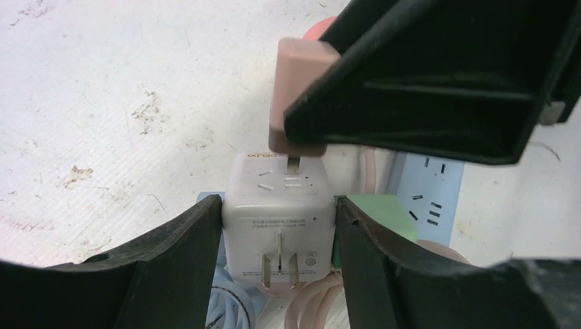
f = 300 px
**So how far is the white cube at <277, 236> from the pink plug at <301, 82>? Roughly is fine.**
72 mm

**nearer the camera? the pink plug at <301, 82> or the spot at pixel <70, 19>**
the pink plug at <301, 82>

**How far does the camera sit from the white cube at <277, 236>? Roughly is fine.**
142 mm

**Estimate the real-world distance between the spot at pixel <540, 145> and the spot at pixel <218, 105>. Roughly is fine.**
282 mm

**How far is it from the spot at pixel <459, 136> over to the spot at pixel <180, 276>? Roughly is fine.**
102 mm

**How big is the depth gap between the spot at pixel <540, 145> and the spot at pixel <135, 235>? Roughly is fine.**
50 mm

